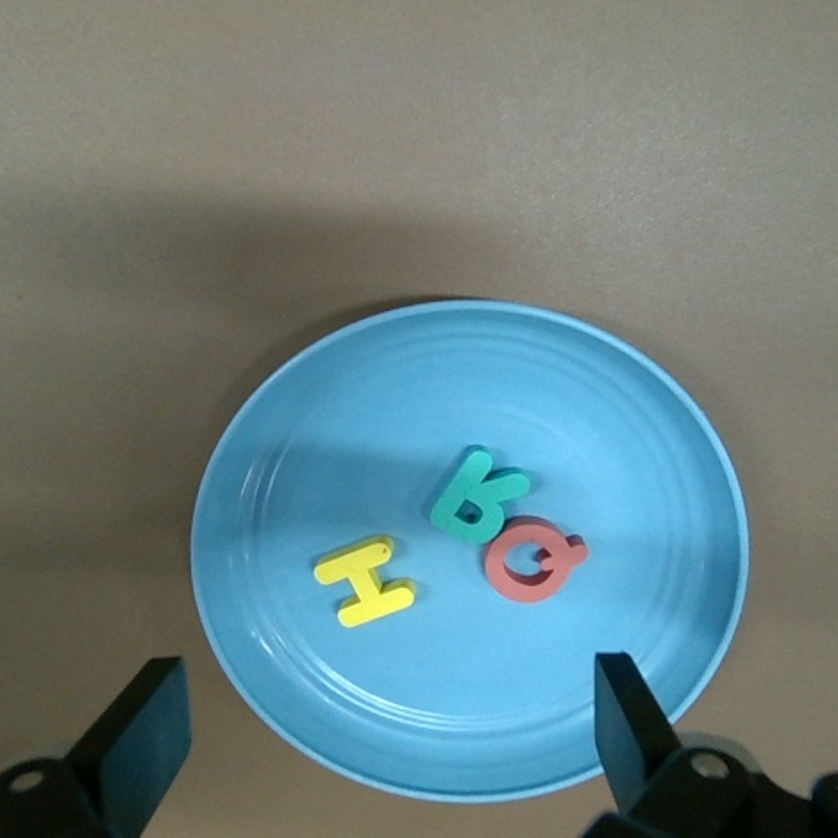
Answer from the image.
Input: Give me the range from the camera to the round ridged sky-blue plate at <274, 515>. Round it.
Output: 10 in
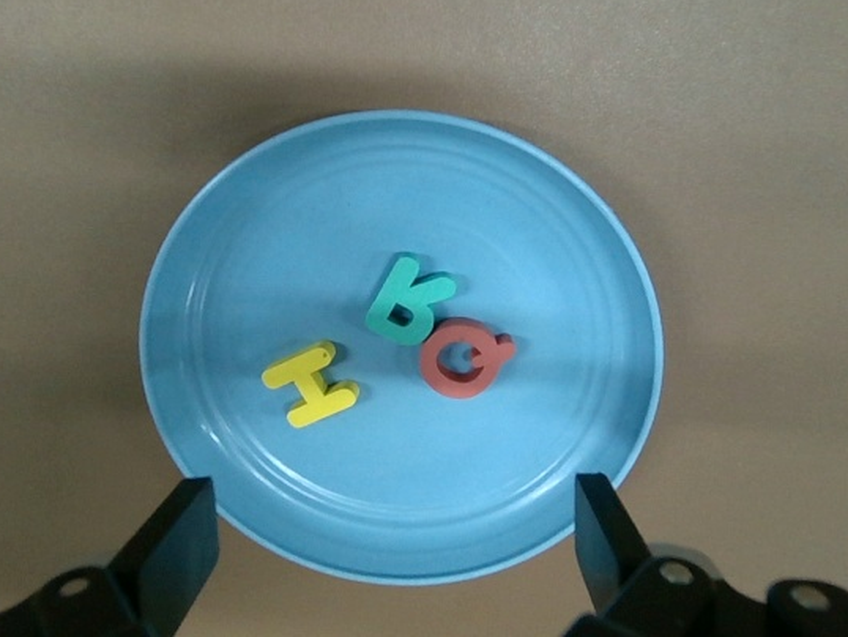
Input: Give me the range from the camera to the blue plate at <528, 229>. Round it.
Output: 9 in
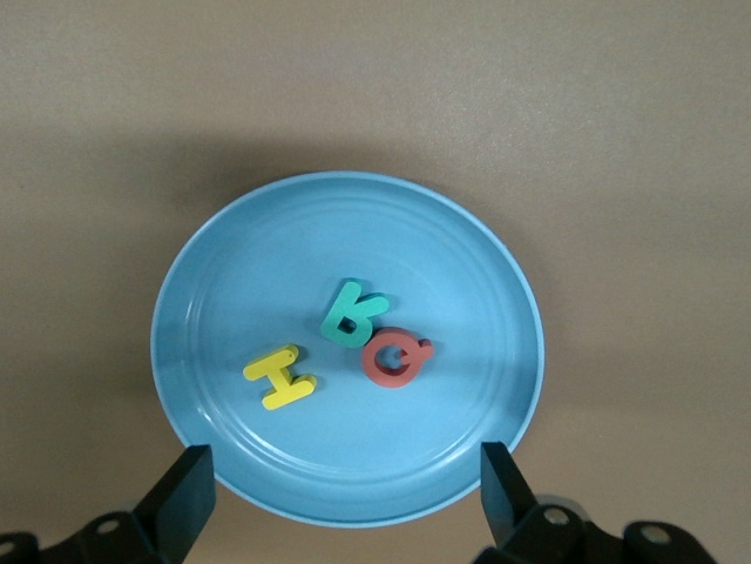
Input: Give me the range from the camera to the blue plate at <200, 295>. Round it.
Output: 9 in
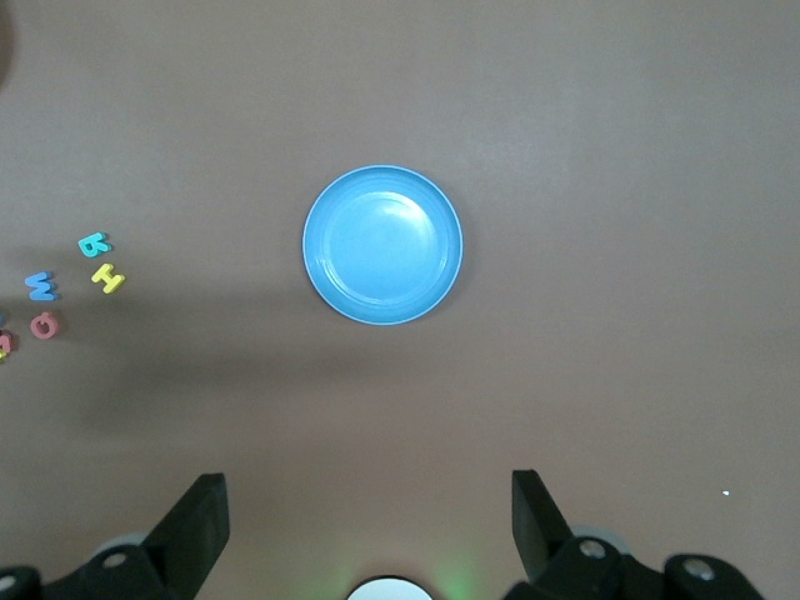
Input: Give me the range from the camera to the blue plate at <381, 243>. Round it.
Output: 24 in
